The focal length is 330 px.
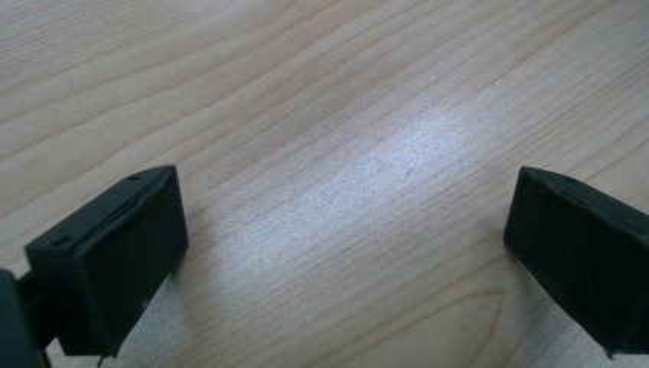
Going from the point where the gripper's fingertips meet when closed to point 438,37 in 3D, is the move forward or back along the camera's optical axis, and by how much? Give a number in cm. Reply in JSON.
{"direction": "forward", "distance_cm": 1.9}

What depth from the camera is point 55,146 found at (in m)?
0.111

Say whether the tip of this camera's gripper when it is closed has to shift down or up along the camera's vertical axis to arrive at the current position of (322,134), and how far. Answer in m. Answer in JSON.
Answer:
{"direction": "up", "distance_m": 0.019}

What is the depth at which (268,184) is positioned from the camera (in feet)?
0.352

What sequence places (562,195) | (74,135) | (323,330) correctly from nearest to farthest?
(562,195)
(323,330)
(74,135)

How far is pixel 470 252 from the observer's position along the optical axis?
101 millimetres

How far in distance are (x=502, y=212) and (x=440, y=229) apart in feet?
0.072

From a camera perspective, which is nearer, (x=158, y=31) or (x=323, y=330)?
(x=323, y=330)

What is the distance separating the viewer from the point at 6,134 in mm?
112

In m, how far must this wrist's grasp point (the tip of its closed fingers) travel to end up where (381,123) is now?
0.026

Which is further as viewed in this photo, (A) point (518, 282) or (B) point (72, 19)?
(B) point (72, 19)

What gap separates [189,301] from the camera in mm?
94

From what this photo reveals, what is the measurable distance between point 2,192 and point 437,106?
0.147 meters

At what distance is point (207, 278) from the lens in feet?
0.318

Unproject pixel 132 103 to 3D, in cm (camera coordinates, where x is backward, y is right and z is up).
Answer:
(-11.7, -6.8, 2.9)

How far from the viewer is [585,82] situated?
12.4 cm

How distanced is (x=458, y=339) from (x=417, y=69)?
9.2 cm

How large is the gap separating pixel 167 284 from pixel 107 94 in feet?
0.240

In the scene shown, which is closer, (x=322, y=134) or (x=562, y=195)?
(x=562, y=195)

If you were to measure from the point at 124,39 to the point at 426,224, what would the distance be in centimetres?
13.2

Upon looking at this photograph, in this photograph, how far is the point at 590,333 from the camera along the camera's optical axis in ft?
0.220

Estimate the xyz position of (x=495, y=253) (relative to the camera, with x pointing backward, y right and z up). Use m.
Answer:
(-0.101, 0.052, -0.021)

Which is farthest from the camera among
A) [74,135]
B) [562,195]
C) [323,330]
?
[74,135]

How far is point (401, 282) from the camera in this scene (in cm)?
9.7

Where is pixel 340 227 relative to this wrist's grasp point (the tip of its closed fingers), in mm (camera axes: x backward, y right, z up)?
(9, -5, -11)

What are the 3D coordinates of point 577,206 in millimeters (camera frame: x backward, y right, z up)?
(-68, 52, -4)
